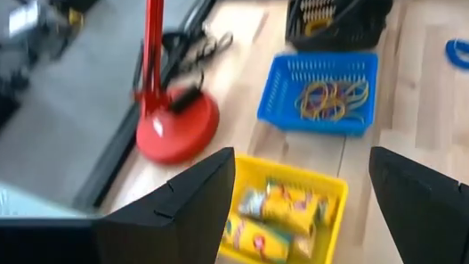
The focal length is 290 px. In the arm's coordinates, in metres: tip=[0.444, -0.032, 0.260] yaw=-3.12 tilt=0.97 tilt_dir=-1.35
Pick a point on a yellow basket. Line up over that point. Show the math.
Yellow basket: pixel (255, 169)
Spot straight below the gripper: (354, 251)
Offset right in the picture ~ -0.110 m
Offset up in the picture ~ 0.095 m
Picture right, in the arm's axes = (cos(yaw), sin(yaw)) = (cos(-3.12), sin(-3.12)) = (-1.000, -0.022)
Picture up, in the arm's axes = (-sin(yaw), cos(yaw)) = (0.022, -1.000)
Move = offset right * picture right + offset up * picture up = -0.110 * (-1.000, -0.022) + 0.095 * (0.022, -1.000) = (0.112, -0.093) m
Target = tip + move = (0.444, -0.032) + (0.112, -0.093) = (0.556, -0.125) m
Length of the move = sqrt(0.112**2 + (-0.093)**2) = 0.146 m
Lined up already (within 0.02 m)? 0.146 >= 0.02, so no
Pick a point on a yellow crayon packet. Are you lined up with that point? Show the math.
Yellow crayon packet: pixel (252, 238)
Spot straight below the gripper: (354, 251)
Offset right in the picture ~ -0.107 m
Offset up in the picture ~ 0.011 m
Picture right, in the arm's axes = (cos(yaw), sin(yaw)) = (cos(-3.12), sin(-3.12)) = (-1.000, -0.022)
Picture up, in the arm's axes = (-sin(yaw), cos(yaw)) = (0.022, -1.000)
Move = offset right * picture right + offset up * picture up = -0.107 * (-1.000, -0.022) + 0.011 * (0.022, -1.000) = (0.107, -0.009) m
Target = tip + move = (0.444, -0.032) + (0.107, -0.009) = (0.551, -0.041) m
Length of the move = sqrt(0.107**2 + (-0.009)**2) = 0.107 m
Lined up (within 0.02 m)? 0.107 >= 0.02, so no
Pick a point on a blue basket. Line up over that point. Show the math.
Blue basket: pixel (299, 69)
Spot straight below the gripper: (354, 251)
Offset right in the picture ~ -0.046 m
Offset up in the picture ~ 0.254 m
Picture right, in the arm's axes = (cos(yaw), sin(yaw)) = (cos(-3.12), sin(-3.12)) = (-1.000, -0.022)
Picture up, in the arm's axes = (-sin(yaw), cos(yaw)) = (0.022, -1.000)
Move = offset right * picture right + offset up * picture up = -0.046 * (-1.000, -0.022) + 0.254 * (0.022, -1.000) = (0.052, -0.253) m
Target = tip + move = (0.444, -0.032) + (0.052, -0.253) = (0.496, -0.285) m
Length of the move = sqrt(0.052**2 + (-0.253)**2) = 0.258 m
Lined up already (within 0.02 m)? 0.258 >= 0.02, so no
